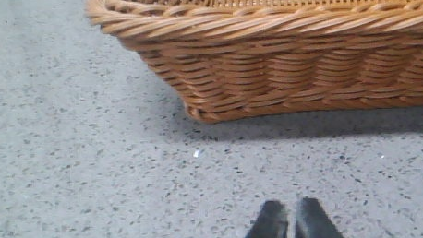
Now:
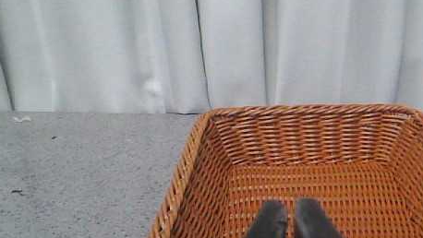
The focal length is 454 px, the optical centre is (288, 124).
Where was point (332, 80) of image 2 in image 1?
out of view
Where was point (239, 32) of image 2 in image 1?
out of view
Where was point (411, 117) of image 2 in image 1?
out of view
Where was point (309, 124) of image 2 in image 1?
out of view
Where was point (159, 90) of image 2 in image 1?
out of view
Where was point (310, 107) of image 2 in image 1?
out of view
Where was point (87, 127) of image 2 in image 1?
out of view
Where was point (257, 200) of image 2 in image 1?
out of view
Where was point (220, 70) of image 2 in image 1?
out of view
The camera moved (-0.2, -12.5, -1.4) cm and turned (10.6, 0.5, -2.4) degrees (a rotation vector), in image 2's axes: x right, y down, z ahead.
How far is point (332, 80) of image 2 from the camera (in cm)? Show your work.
Match in image 1: out of view, so can't triangulate
Depth by eye ≈ 61.9 cm
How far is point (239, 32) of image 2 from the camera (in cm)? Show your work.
Match in image 1: out of view, so can't triangulate
Depth by eye ≈ 58.2 cm
